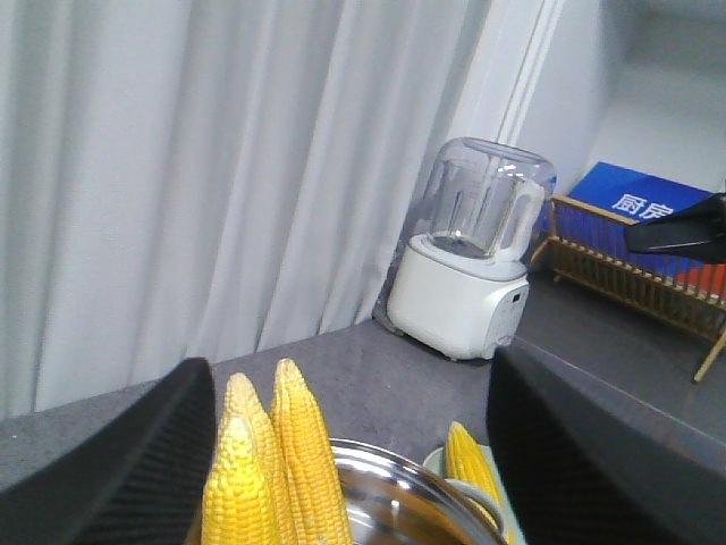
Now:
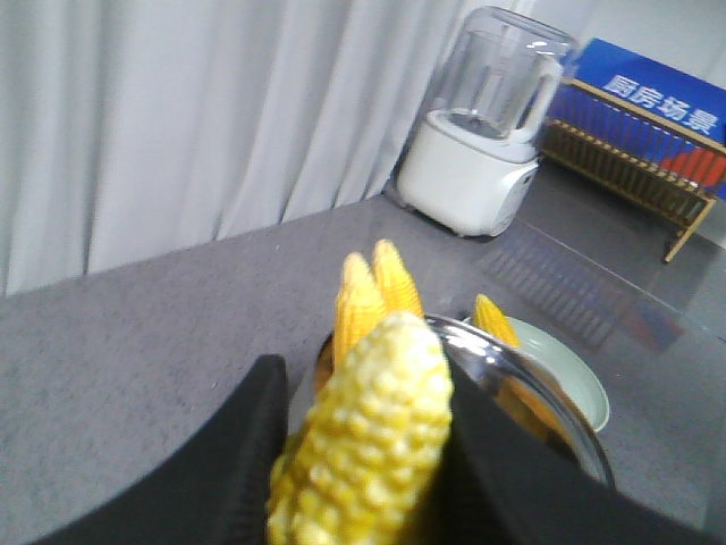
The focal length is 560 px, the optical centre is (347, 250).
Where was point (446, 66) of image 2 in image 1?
[425, 194]
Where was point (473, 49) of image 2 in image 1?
[448, 176]
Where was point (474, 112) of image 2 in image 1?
[457, 234]
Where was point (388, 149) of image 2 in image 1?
[374, 273]
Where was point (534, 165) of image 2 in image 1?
[522, 282]
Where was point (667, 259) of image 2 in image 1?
[696, 378]
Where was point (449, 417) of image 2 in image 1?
moved
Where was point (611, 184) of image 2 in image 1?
[633, 301]
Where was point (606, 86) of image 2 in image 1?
[614, 205]
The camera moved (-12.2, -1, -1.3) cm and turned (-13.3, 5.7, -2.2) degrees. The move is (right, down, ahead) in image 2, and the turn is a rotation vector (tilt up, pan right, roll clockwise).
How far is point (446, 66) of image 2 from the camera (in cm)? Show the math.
Match in image 1: (425, 194)
Lens distortion: small
With the camera's turn undone = (425, 194) rotated by (13.3, -5.7, 2.2) degrees = (376, 60)
Shift in x = 376 - 446 = -70 px
Pixels from centre = 376 - 347 = 29 px
Depth = (focal length × move right - pixels from centre × move ahead) / shift = (560 × (-12.2) - 29 × (-1.3)) / (-70) = (-6832 - (-37.7)) / (-70) = -6794.3 / (-70) = 97.1 cm
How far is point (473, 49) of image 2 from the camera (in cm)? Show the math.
Match in image 1: (448, 176)
Lens distortion: small
With the camera's turn undone = (448, 176) rotated by (13.3, -5.7, 2.2) degrees = (401, 42)
Shift in x = 401 - 473 = -72 px
Pixels from centre = 401 - 347 = 54 px
Depth = (focal length × move right - pixels from centre × move ahead) / shift = (560 × (-12.2) - 54 × (-1.3)) / (-72) = (-6832 - (-70.2)) / (-72) = -6761.8 / (-72) = 93.9 cm
